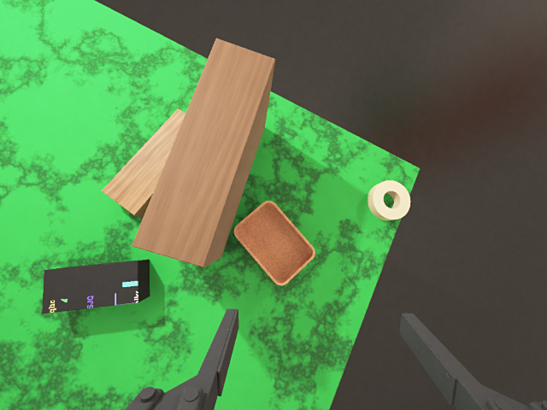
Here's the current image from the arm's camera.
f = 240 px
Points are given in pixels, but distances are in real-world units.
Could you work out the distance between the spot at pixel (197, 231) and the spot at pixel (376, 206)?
12 inches
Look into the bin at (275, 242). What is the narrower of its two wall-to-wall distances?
3 inches
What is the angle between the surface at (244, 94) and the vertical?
90 deg
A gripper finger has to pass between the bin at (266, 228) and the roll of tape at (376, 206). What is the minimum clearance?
5 inches
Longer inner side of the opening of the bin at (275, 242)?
4 inches
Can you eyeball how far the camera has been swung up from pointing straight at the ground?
11 deg
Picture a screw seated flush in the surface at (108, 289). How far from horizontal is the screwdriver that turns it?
90 deg
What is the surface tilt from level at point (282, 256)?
0 deg
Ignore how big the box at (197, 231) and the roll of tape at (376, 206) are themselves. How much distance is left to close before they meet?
9 inches
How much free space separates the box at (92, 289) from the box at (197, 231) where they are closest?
2 inches
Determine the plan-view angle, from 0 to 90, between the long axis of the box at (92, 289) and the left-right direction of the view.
5 deg
